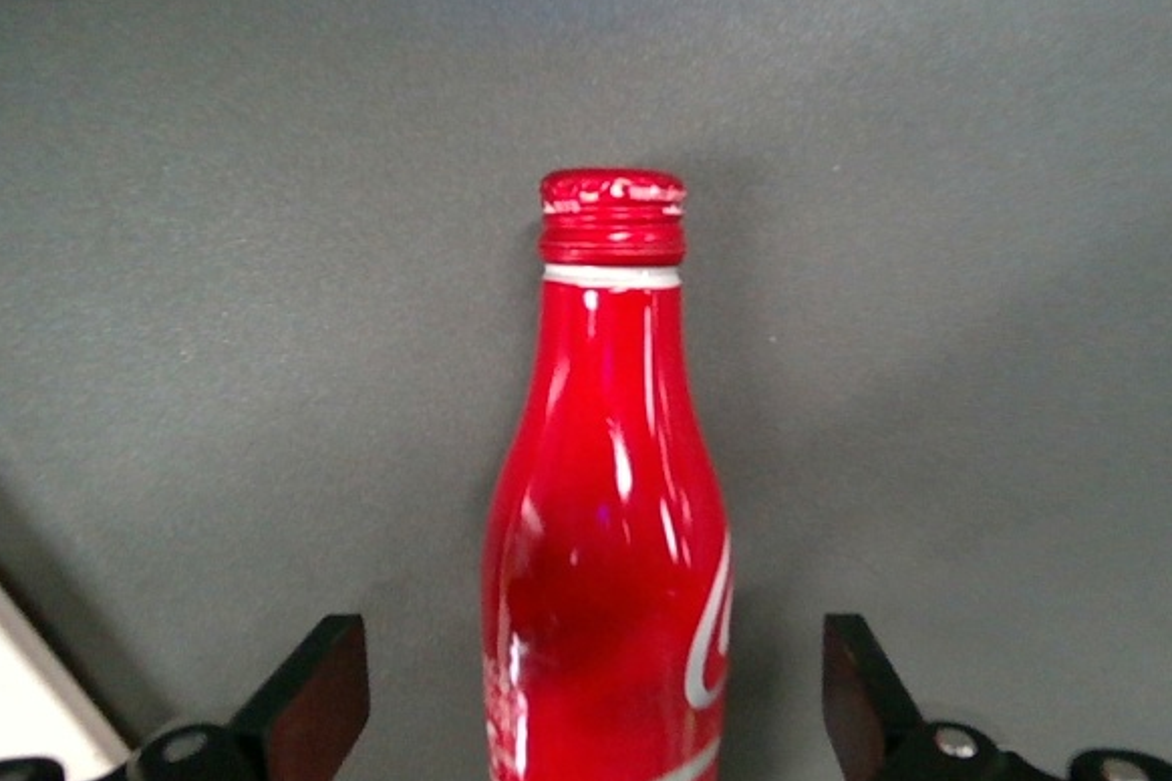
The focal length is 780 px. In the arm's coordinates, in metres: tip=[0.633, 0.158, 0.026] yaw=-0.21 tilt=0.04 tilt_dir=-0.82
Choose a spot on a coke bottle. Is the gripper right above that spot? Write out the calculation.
Coke bottle: at (609, 566)
Going straight down, the gripper lands at: (586, 629)
Error right in the picture ≈ 0.005 m
Error up in the picture ≈ 0.019 m
Picture right, in the arm's axes = (cos(yaw), sin(yaw)) = (cos(-0.21), sin(-0.21)) = (0.978, -0.208)
Picture up, in the arm's axes = (-sin(yaw), cos(yaw)) = (0.208, 0.978)
Move = error right * picture right + error up * picture up = 0.005 * (0.978, -0.208) + 0.019 * (0.208, 0.978) = (0.009, 0.018) m
New position = tip + move = (0.633, 0.158) + (0.009, 0.018) = (0.642, 0.176) m
Distance to move = sqrt(0.009^2 + 0.018^2) = 0.02012 m
Lined up (within 0.02 m)? 0.02012 >= 0.02, so no
